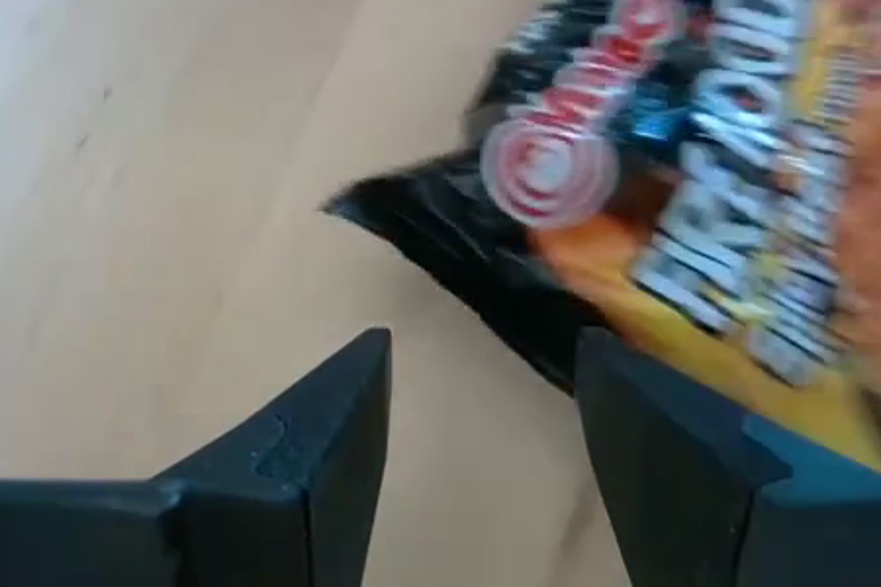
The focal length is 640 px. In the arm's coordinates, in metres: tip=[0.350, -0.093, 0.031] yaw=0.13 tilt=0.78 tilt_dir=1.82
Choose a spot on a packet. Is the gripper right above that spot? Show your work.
Packet: at (752, 218)
Going straight down, the gripper lands at: (487, 395)
Error right in the picture ~ 0.054 m
Error up in the picture ~ 0.028 m
Picture right, in the arm's axes = (cos(yaw), sin(yaw)) = (cos(0.13), sin(0.13)) = (0.992, 0.130)
Picture up, in the arm's axes = (-sin(yaw), cos(yaw)) = (-0.130, 0.992)
Move = error right * picture right + error up * picture up = 0.054 * (0.992, 0.130) + 0.028 * (-0.130, 0.992) = (0.050, 0.035) m
Goal = tip + move = (0.350, -0.093) + (0.050, 0.035) = (0.400, -0.058) m
Length of the move = sqrt(0.050**2 + 0.035**2) = 0.061 m
Lined up (within 0.02 m)? 0.061 >= 0.02, so no
